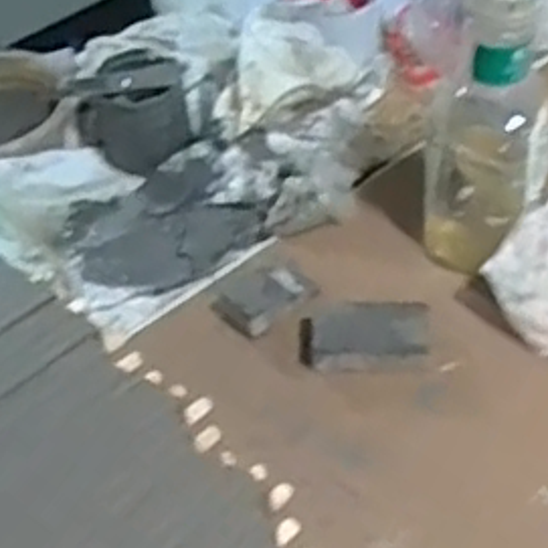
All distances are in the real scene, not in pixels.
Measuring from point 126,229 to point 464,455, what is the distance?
28.4 cm

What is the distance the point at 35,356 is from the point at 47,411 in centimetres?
3.4

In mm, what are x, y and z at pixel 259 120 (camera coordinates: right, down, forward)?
(-10, -105, 770)

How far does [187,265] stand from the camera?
0.749m

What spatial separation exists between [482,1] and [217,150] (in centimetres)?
25.3

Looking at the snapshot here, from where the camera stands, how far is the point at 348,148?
31.35 inches

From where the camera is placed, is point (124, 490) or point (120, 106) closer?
point (124, 490)

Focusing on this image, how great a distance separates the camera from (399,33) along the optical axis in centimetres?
88.3

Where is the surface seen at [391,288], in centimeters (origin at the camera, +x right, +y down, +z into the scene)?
(7.4, 0.9, 71.5)

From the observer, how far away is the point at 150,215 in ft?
2.526

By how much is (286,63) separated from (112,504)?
403mm

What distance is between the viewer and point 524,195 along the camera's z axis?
66.1 cm

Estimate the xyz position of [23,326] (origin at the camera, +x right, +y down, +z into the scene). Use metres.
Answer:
(-0.118, 0.024, 0.552)

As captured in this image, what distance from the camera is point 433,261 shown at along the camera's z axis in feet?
2.376

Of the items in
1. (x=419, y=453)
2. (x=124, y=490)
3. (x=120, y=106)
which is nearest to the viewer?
(x=124, y=490)

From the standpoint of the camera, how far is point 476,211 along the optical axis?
67.2 centimetres

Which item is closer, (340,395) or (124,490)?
(124,490)

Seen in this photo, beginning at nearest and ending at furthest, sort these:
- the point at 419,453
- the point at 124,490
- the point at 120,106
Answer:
1. the point at 124,490
2. the point at 419,453
3. the point at 120,106

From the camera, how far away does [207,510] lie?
478 mm

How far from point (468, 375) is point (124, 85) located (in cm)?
31.2

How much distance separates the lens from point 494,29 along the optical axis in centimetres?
58.8

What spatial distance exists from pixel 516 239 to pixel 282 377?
158 millimetres
